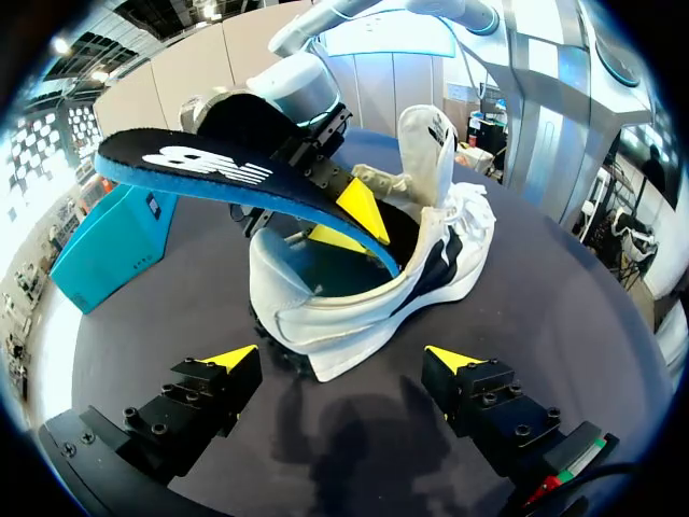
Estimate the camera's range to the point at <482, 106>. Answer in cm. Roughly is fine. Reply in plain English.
Roughly 170 cm.

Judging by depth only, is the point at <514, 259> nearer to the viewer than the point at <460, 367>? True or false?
false

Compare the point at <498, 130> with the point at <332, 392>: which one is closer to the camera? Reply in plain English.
Going with the point at <332, 392>.

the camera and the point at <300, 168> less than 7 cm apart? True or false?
false

